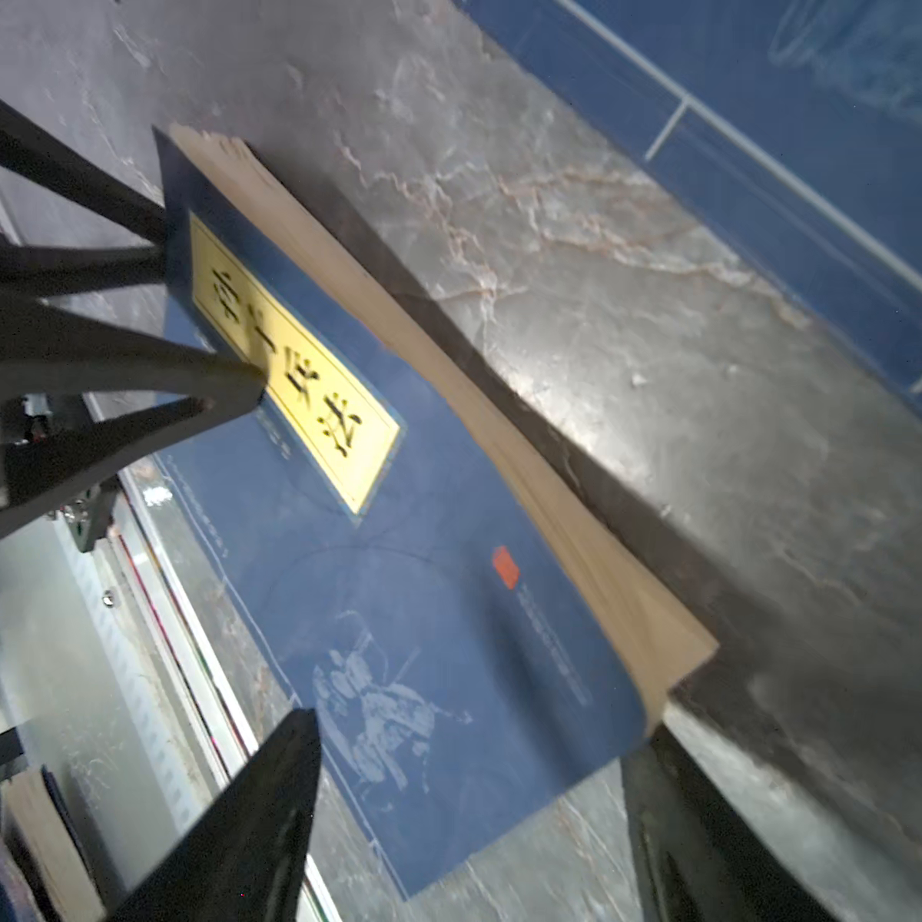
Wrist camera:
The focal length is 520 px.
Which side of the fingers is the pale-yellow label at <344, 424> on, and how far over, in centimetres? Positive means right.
-3.1
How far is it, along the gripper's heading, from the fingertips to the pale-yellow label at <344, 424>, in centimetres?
5.5
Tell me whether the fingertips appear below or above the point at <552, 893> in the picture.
above
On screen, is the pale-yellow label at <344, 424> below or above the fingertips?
above
